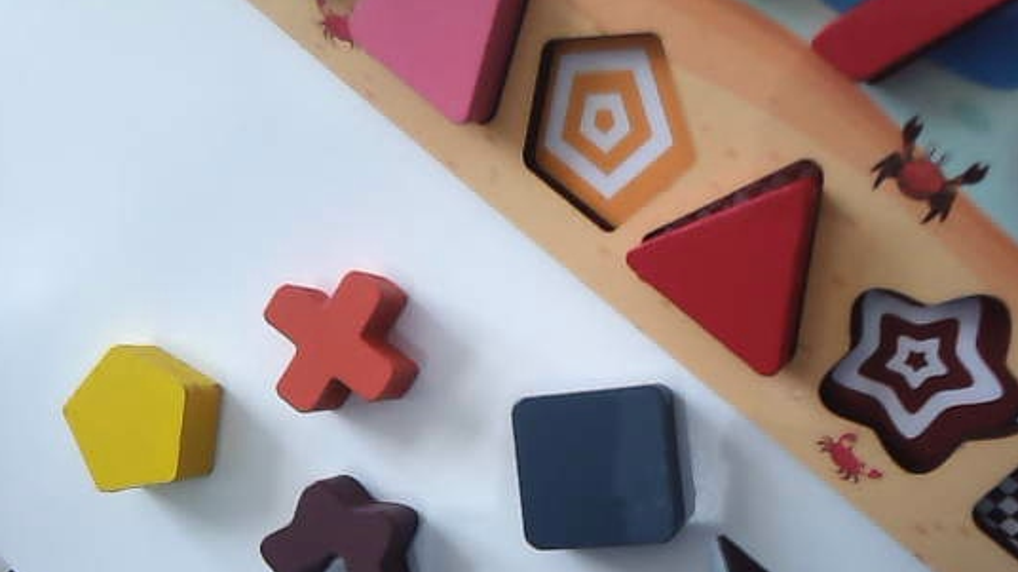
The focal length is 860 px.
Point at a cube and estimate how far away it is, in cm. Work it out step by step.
Location: (603, 466)
Opposite edges: (519, 478), (687, 461)
Span in pixels = sqrt((687 - 519)^2 + (478 - 461)^2) = 169 px
Physical span: about 3.5 cm
Distance = focal length * physical span / span in pixels = 860 * 3.5 / 169 = 17.8 cm
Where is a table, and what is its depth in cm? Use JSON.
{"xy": [130, 175], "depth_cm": 20.4}
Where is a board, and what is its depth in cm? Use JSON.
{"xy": [872, 514], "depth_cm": 17.0}
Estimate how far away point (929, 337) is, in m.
0.161
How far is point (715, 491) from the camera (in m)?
0.176
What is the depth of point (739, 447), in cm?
17.4
